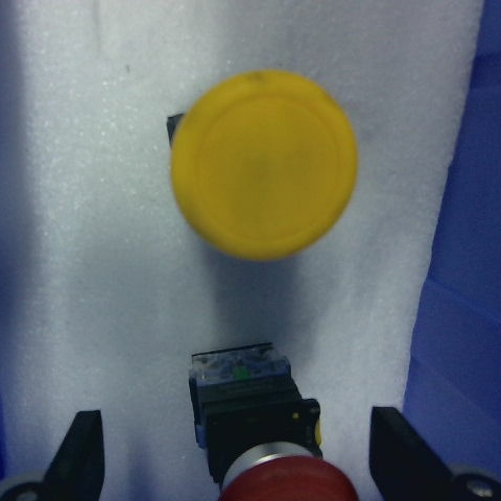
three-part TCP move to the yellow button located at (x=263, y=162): right: 0.0in, then up: 3.2in, then back: 2.3in
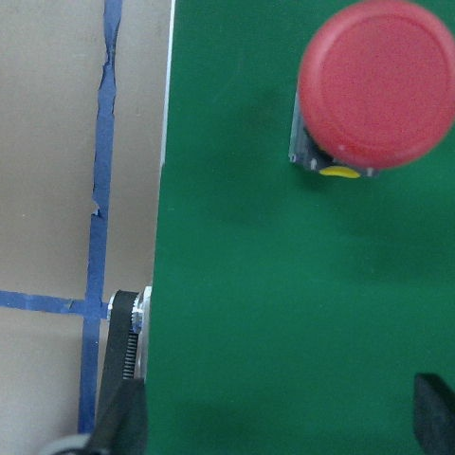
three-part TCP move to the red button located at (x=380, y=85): right: 1.0in, then up: 4.0in, then back: 1.1in
